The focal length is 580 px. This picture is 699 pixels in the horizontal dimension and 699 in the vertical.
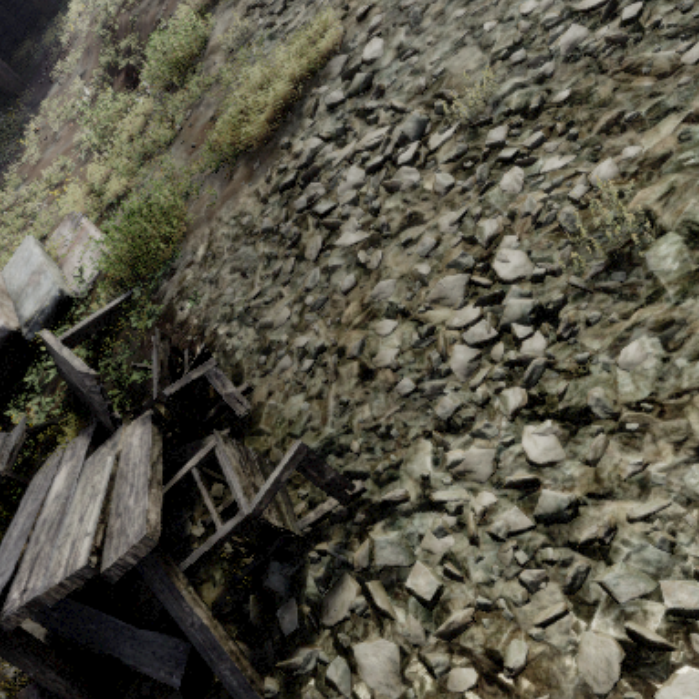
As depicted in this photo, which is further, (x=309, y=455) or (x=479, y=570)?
(x=309, y=455)

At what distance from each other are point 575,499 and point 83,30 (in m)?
14.7

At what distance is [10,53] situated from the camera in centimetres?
1707

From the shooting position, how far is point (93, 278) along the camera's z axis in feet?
22.6

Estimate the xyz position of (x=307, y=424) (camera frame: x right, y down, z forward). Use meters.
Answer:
(-0.29, 0.51, 3.83)

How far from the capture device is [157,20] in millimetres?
10657

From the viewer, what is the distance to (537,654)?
2.46 m

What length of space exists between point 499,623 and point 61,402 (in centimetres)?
495

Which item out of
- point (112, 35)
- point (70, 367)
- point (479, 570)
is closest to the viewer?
point (479, 570)

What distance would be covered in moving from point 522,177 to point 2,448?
4879 millimetres

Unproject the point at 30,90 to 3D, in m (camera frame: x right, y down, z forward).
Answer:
(-8.14, -6.46, 14.89)

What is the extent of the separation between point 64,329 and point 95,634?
13.7 ft

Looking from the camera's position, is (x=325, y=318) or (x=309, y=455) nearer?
(x=309, y=455)

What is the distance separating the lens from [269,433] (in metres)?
3.99

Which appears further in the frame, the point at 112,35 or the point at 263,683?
the point at 112,35

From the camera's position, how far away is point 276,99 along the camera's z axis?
5.77 m

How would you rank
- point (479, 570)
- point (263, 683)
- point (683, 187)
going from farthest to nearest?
point (683, 187) → point (263, 683) → point (479, 570)

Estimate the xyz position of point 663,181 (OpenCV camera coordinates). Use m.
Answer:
(1.54, -0.80, 3.36)

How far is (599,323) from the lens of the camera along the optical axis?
3.13 metres

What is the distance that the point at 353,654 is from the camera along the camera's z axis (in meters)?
2.85

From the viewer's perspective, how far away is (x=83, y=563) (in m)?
2.91

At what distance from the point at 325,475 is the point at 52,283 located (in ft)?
17.2

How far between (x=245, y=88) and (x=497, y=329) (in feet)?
14.6
